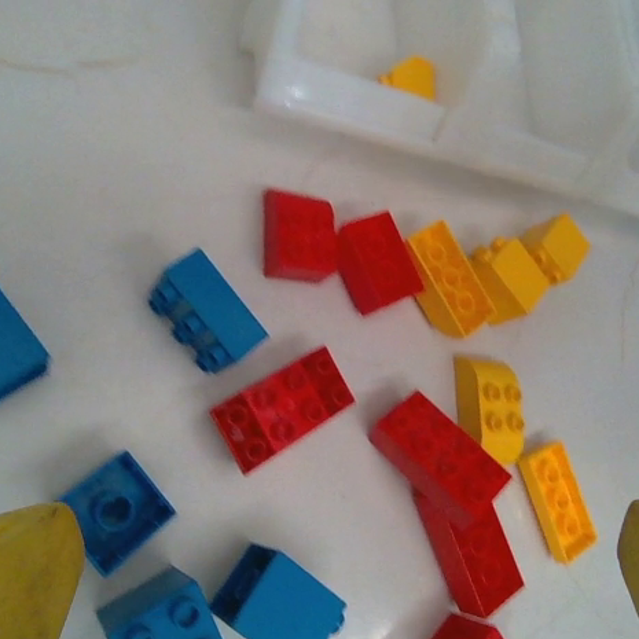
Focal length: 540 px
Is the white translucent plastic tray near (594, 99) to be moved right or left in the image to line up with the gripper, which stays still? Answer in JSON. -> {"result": "left"}
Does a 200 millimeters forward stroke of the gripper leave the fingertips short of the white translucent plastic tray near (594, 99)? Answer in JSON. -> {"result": true}
